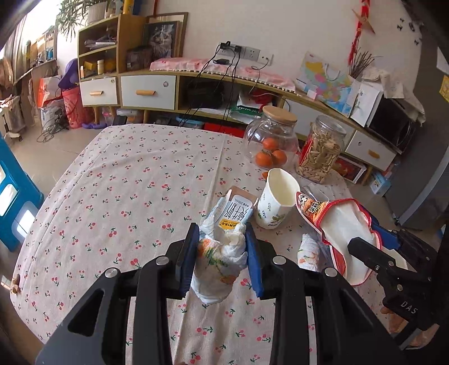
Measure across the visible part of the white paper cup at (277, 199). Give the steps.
Actual size ≈ 9.7 cm
Edges: (267, 229), (287, 172)
Apparent size = √((287 − 267)² + (229 − 172)²) = 60 px
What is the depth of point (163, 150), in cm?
38.6
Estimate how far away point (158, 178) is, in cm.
32.3
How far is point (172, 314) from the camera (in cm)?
16.4
